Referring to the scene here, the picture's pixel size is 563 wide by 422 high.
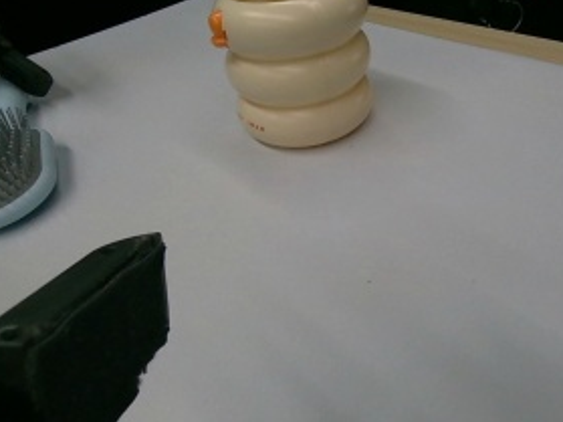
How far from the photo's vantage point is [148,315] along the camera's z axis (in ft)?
0.270

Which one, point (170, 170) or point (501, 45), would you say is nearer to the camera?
point (170, 170)

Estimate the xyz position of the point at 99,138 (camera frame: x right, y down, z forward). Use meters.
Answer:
(-0.149, -0.061, 0.386)

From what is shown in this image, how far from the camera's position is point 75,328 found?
6.5 centimetres

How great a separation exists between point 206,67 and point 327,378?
36.6 cm

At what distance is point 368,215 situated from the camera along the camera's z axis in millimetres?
254

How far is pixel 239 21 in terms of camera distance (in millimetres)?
265

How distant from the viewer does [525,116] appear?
11.76 inches

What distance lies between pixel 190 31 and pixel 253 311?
17.47 inches

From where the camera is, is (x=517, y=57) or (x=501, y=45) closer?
(x=517, y=57)

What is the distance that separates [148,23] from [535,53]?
479 mm

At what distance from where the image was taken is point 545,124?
0.287 m

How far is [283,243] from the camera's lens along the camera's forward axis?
0.821 feet

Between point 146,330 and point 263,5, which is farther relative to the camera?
point 263,5

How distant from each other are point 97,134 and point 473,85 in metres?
0.317

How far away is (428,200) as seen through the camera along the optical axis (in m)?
0.253

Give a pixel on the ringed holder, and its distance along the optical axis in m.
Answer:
(299, 57), 0.270 m

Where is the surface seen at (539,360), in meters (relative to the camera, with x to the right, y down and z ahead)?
(0.107, 0.062, 0.169)
